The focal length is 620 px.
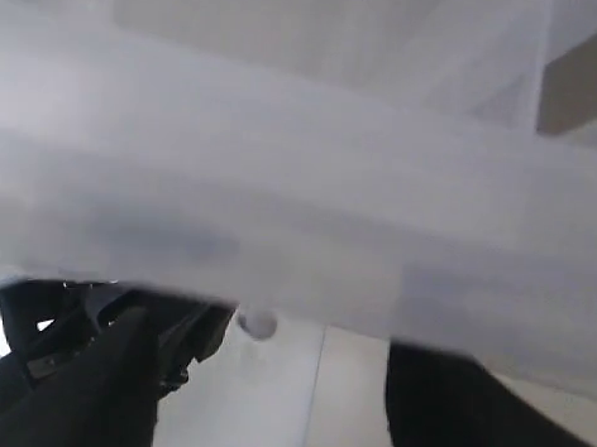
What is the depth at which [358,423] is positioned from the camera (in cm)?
64.7

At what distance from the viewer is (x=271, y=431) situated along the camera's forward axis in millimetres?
881

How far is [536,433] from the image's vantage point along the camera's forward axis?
0.079 metres

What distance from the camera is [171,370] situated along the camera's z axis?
32.1 centimetres

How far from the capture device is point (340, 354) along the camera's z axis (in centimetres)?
78.1

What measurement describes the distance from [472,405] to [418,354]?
0.019 m

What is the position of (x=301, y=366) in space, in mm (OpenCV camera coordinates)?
(4, 204, 904)

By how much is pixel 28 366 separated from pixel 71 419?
222 millimetres

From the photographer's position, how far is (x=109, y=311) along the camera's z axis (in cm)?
30.9

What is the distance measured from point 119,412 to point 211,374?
2.650 feet

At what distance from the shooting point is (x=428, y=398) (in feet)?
0.321

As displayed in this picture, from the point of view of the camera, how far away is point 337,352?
804mm

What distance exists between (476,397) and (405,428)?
0.026 metres

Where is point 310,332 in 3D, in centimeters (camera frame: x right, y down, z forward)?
(1.7, 15.8, 91.6)

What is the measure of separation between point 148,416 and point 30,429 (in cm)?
3.6

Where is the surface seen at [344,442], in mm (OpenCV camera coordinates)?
(48, 232, 681)

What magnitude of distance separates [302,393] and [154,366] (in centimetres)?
81.4

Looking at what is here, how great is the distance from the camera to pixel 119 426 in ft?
0.307
